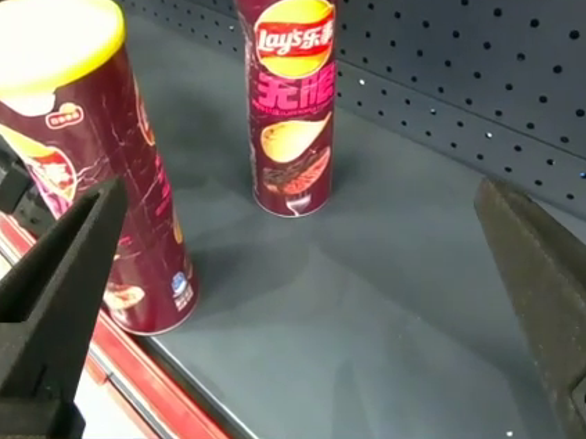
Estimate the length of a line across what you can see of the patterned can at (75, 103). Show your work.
True size: about 18.6 cm
Edges: (6, 2), (193, 275)
Size in the image = sqrt((193 - 6)^2 + (275 - 2)^2) = 331 px
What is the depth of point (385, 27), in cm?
37.8
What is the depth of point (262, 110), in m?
0.294
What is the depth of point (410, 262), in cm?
33.6
